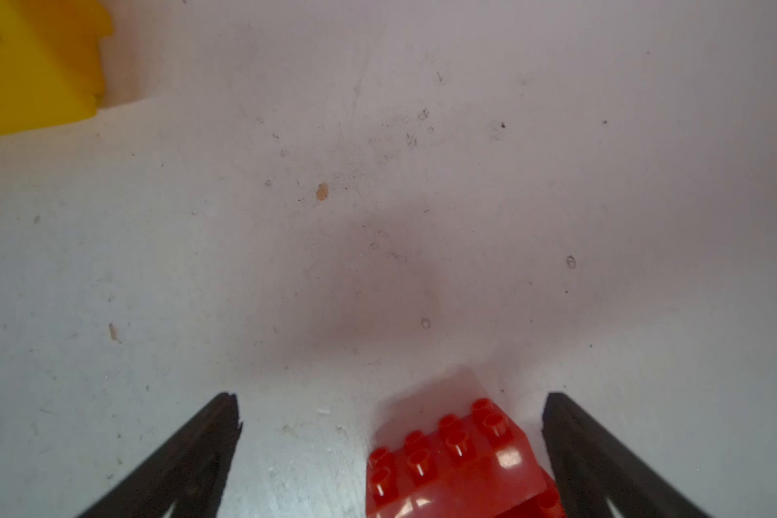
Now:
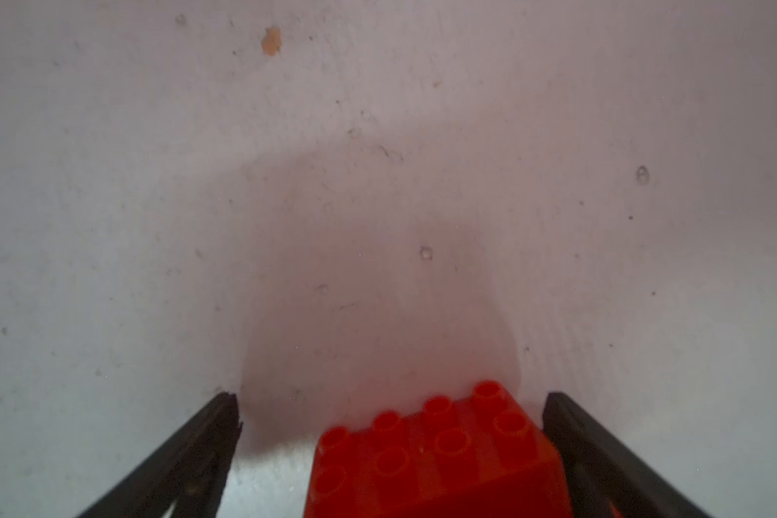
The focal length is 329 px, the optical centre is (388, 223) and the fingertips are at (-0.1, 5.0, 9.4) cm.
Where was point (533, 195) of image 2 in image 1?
[496, 279]
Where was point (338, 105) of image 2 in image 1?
[363, 228]
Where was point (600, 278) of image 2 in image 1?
[550, 336]
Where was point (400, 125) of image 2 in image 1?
[404, 238]
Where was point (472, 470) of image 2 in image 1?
[472, 453]
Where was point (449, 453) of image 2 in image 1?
[455, 445]
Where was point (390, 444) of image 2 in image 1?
[417, 448]
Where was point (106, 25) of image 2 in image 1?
[224, 189]
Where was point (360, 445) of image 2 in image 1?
[397, 456]
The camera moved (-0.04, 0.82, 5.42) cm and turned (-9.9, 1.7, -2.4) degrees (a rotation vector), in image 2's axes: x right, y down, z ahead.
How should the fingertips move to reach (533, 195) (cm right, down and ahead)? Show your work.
In image 1: (496, 279)
Lens distortion: small
With the camera's turn undone = (496, 279) rotated by (9.9, -1.7, 2.4) degrees = (483, 226)
Parallax in x = 483 - 533 = -50 px
Pixels from centre = 483 - 388 = 95 px
Depth = (focal length · move right - pixels from centre · move ahead) / parallax = (329 · (-0.04) - 95 · 5.42) / (-50) = (-13.16 - 514.9) / (-50) = -528.06 / (-50) = 10.6 cm
Right of the camera = (x - centre x) · depth / focal length = (533 - 388) · 10.6 / 329 = 4.7 cm
Down from the camera = (y - centre y) · depth / focal length = (195 - 223) · 10.6 / 329 = -0.9 cm
Offset = (right, down, depth) - fingertips = (4.7, -0.9, 10.6) - (-0.1, 5.0, 9.4) = (4.8, -5.9, 1.2) cm
Between the fingers? no
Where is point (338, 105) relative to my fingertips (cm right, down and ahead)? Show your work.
In image 1: (363, 228)
Lens distortion: small, but non-square pixels can throw off triangulation
Estimated depth ≈ 9.9 cm
Right of the camera ≈ -1.5 cm
Down from the camera ≈ -3.3 cm
Offset = (right, down, depth) - fingertips = (-1.5, -3.3, 9.9) - (-0.1, 5.0, 9.4) = (-1.4, -8.3, 0.5) cm
Between the fingers? no
